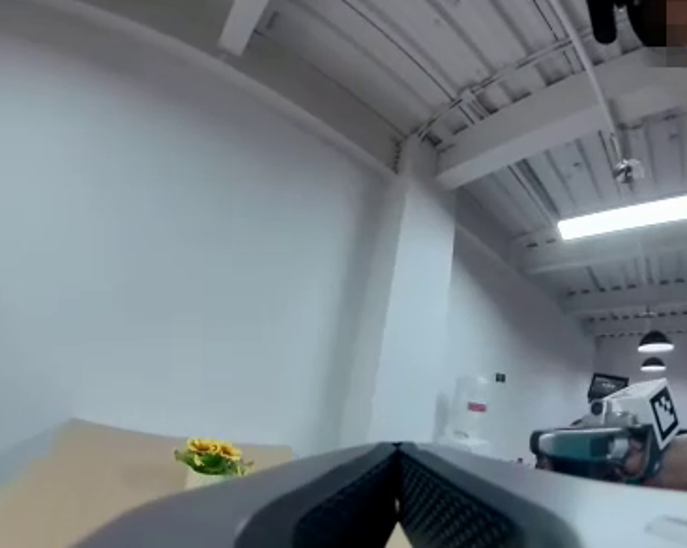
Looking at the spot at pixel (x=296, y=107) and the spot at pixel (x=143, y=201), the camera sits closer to the spot at pixel (x=143, y=201).
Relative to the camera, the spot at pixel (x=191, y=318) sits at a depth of 1.15 m.
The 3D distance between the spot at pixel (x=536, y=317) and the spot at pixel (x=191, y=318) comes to 3.47 m.
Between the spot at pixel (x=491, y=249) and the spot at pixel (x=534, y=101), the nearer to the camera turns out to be the spot at pixel (x=534, y=101).
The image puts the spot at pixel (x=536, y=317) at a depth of 2.91 m.
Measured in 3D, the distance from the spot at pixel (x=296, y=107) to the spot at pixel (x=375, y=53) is 0.54 m.
